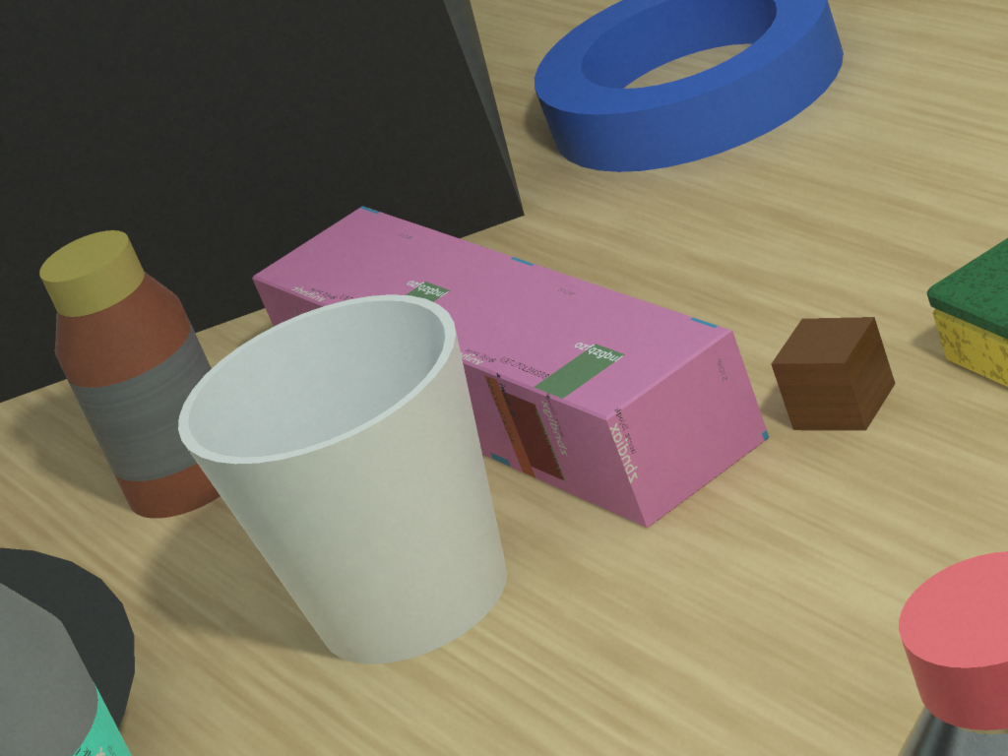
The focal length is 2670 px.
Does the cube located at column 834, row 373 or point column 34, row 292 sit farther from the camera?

Point column 34, row 292.

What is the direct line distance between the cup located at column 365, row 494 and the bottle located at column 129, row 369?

0.152 m.

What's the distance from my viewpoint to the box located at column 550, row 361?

0.782 m.

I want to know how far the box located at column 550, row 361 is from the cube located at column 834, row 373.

0.083 m.

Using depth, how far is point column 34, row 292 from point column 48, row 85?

0.080 m.

